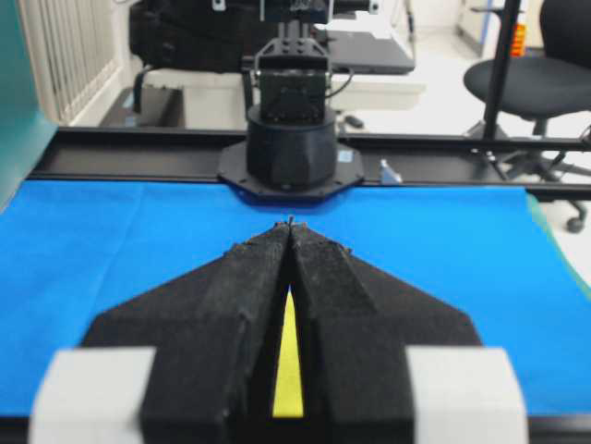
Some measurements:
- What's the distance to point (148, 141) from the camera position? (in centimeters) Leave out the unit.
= 101.7
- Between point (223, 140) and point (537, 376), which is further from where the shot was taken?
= point (223, 140)
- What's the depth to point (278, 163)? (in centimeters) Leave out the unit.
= 82.0
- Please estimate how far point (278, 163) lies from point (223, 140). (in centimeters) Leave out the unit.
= 22.3
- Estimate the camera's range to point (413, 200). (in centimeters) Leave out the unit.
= 82.5
